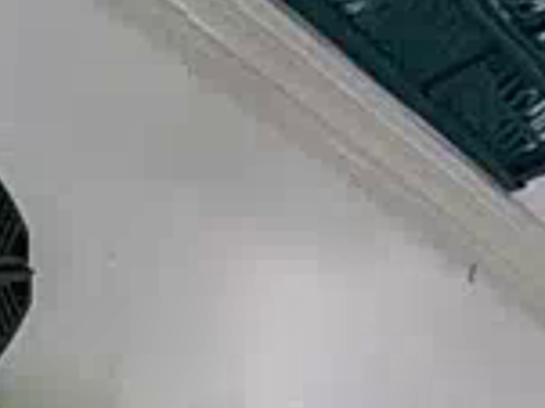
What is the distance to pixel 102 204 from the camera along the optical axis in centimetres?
27.5

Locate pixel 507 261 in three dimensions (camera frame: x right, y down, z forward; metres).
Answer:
(0.123, 0.031, 0.412)

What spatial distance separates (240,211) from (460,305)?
0.471 ft

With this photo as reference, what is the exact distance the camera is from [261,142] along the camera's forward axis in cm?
33.9

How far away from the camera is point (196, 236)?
297mm

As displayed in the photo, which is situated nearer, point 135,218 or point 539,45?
point 135,218

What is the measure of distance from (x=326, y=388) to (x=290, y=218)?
0.073 m

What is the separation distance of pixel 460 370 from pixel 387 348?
2.07 inches

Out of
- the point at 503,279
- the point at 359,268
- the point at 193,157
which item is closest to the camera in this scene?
the point at 193,157

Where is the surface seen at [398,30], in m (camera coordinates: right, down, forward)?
(0.061, -0.083, 0.386)

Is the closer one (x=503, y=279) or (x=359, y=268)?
(x=359, y=268)

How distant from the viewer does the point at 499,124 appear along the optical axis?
0.423 metres

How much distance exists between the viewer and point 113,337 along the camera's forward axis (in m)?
0.260

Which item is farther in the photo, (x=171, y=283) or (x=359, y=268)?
(x=359, y=268)

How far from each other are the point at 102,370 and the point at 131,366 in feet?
0.036

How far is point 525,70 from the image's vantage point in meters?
0.385

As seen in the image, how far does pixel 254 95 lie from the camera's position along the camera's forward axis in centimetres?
34.1

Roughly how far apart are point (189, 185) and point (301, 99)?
2.71 inches

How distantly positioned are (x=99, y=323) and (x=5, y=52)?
0.097 m

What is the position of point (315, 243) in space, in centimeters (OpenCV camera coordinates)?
(1.9, 1.8, 34.1)

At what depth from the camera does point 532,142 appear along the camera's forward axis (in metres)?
0.432

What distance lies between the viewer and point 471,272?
0.412 meters

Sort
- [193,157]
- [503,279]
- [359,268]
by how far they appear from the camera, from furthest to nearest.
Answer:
[503,279] → [359,268] → [193,157]
